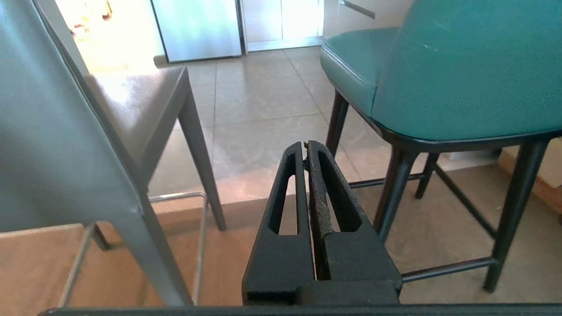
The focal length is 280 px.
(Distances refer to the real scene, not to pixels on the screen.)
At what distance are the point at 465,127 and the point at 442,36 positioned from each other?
14.5 cm

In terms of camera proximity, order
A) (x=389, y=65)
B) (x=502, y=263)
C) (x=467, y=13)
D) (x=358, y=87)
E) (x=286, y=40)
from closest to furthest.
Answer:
1. (x=467, y=13)
2. (x=389, y=65)
3. (x=358, y=87)
4. (x=502, y=263)
5. (x=286, y=40)

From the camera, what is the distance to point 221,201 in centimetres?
108.3

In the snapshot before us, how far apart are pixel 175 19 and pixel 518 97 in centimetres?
232.9

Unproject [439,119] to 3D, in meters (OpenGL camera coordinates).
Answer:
(0.214, 0.054, -0.385)

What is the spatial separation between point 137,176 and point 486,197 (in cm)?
117.9

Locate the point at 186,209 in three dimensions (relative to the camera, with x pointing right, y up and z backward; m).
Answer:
(-0.359, -0.186, -1.055)

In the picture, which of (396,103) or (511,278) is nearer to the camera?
(396,103)

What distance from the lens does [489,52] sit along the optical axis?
1.018 ft

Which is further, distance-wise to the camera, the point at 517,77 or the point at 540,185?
the point at 540,185

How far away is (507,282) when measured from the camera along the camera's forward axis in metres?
0.79

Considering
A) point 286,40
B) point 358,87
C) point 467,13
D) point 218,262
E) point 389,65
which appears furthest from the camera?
point 286,40

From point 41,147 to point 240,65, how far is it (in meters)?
2.13

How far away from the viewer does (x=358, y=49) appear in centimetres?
55.7

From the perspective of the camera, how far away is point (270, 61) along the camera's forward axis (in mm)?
2301

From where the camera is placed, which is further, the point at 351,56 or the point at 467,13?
the point at 351,56

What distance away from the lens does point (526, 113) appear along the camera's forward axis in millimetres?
385

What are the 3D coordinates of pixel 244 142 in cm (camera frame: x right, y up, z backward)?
(-18.7, 8.3, -139.2)

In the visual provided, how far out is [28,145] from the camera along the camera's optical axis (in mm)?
258

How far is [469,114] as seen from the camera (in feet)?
1.23

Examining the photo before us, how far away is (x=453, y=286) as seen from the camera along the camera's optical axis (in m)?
0.79

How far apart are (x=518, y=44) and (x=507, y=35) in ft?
0.07

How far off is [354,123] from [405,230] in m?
0.70
